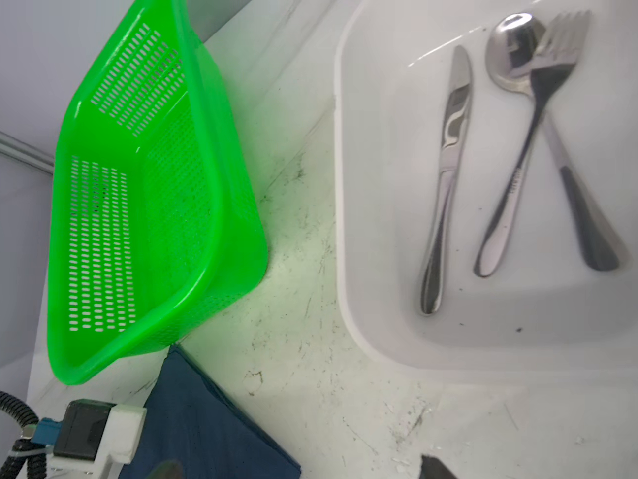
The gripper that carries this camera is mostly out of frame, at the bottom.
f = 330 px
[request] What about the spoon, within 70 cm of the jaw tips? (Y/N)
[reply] Y
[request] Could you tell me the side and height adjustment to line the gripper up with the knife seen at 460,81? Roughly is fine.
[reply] 12 cm to the right, 10 cm up
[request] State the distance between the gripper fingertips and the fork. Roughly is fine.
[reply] 28 cm
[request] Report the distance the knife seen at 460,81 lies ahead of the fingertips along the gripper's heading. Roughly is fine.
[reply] 22 cm
